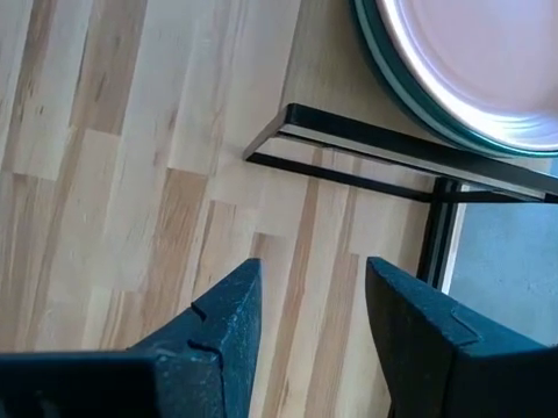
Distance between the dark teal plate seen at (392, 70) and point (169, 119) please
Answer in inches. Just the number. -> 8.8
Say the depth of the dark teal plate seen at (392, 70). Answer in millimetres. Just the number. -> 187
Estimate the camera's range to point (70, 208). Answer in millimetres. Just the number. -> 330
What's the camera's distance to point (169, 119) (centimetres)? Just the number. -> 34.5
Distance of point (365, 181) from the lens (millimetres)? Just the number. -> 390
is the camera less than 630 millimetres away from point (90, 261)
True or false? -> true
